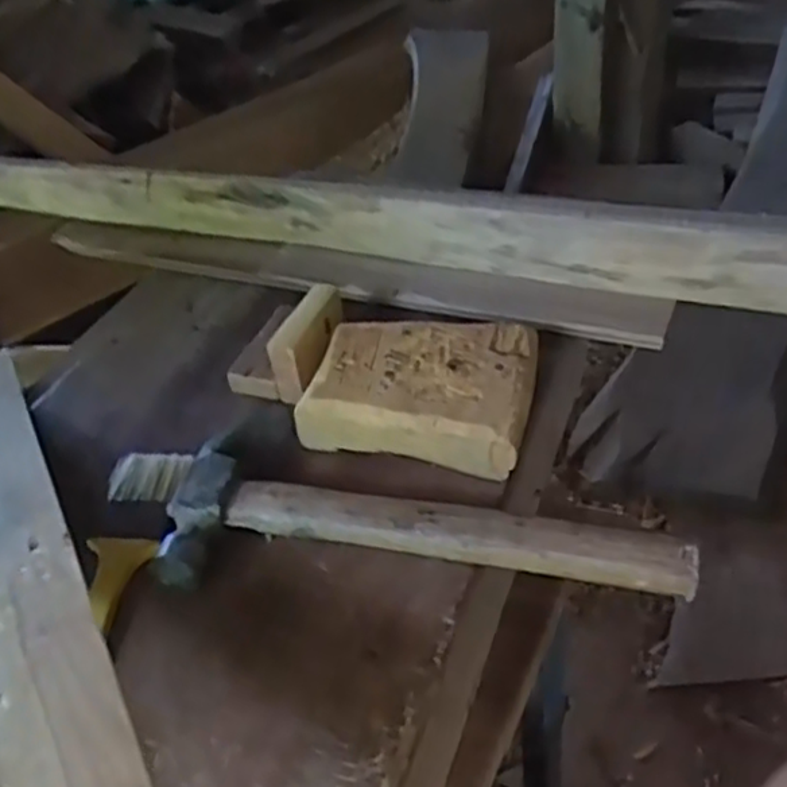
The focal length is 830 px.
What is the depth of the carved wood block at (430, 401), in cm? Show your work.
Endpoints: (294, 405), (531, 405)
Physical size ~ 14.7 cm
Size in pixels = 531 - 294 = 237 px
Depth = focal length * physical size / size in pixels = 830 * 14.7 / 237 = 51.5 cm
